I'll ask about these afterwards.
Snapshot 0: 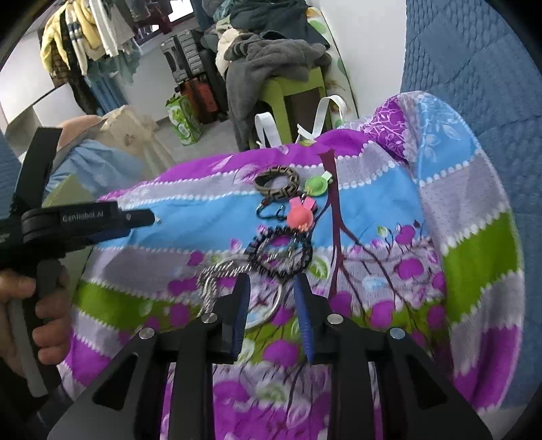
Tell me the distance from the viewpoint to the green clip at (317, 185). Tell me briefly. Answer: I'd say 217 millimeters.
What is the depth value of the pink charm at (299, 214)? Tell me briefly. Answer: It's roughly 192 millimeters from the lens.
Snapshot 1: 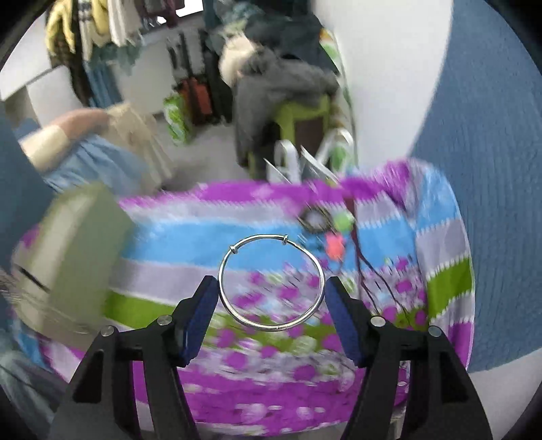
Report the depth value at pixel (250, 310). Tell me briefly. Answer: I'd estimate 223 millimeters.
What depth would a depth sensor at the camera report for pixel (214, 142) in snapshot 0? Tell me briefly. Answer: I'd say 1284 millimeters.
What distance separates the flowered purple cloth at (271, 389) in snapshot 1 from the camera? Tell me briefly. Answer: 163 millimeters, roughly.
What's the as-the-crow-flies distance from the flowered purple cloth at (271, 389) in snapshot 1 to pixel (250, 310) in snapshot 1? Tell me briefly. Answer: That's roughly 96 millimeters.
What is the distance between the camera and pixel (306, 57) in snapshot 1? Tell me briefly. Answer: About 616 millimeters.
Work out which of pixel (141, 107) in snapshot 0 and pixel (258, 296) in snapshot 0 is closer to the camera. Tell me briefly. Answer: Should be pixel (258, 296) in snapshot 0.
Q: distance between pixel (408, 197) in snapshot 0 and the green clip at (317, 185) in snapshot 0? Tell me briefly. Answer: About 98 millimeters.
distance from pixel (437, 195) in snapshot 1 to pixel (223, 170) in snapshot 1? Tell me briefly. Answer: It's about 1048 millimeters.
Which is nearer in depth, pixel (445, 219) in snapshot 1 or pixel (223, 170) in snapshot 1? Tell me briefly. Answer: Pixel (445, 219) in snapshot 1 is nearer the lens.
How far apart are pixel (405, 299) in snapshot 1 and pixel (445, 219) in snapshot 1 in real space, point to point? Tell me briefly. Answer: I'd say 119 millimeters.
